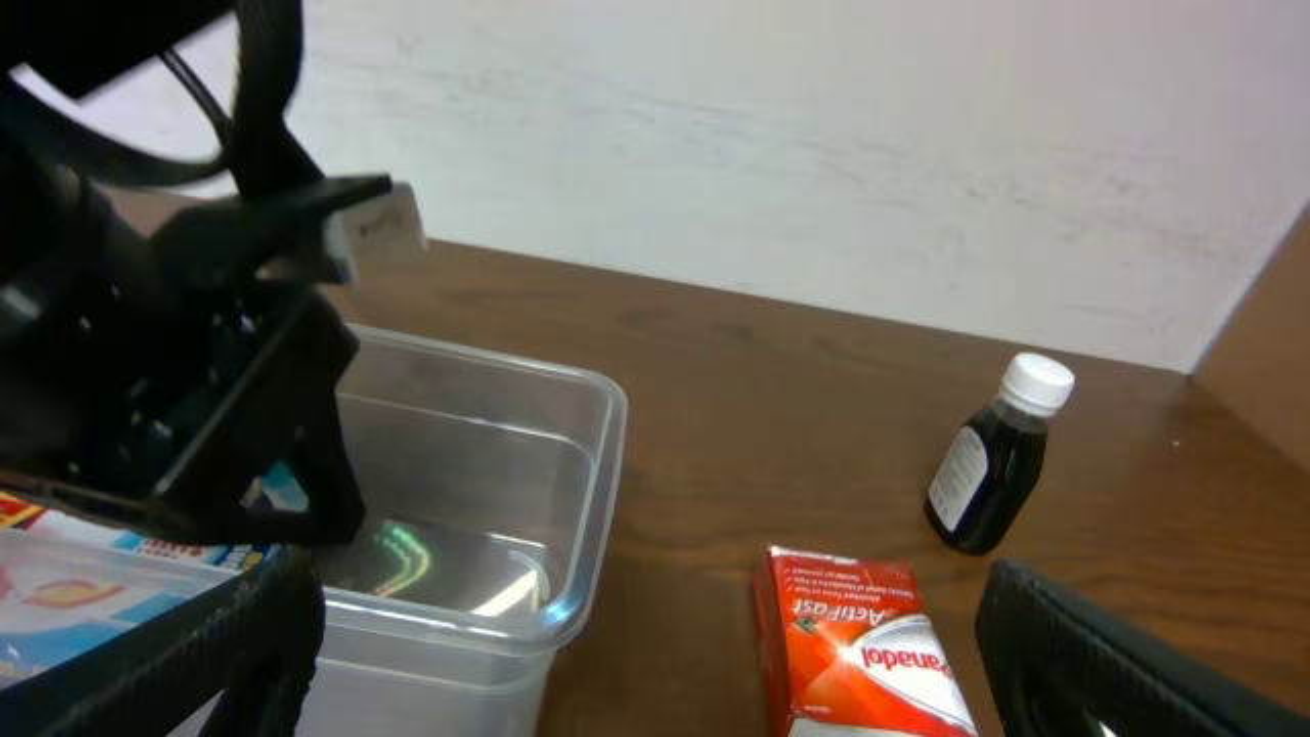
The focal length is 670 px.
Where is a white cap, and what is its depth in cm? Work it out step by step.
Location: (1038, 379)
Endpoints: (1024, 410), (1049, 358)
Apparent size = √((1049 - 1024)² + (410 - 358)²) = 58 px
Actual size ≈ 2.9 cm
Distance = focal length × actual size / apparent size = 670 × 2.9 / 58 = 33.5 cm
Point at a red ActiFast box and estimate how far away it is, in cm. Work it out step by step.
Location: (856, 668)
Endpoints: (762, 641), (938, 641)
Apparent size = 938 - 762 = 176 px
Actual size ≈ 6.9 cm
Distance = focal length × actual size / apparent size = 670 × 6.9 / 176 = 26.3 cm
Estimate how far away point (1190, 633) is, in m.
0.347
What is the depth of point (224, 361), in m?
0.156
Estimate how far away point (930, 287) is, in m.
0.611
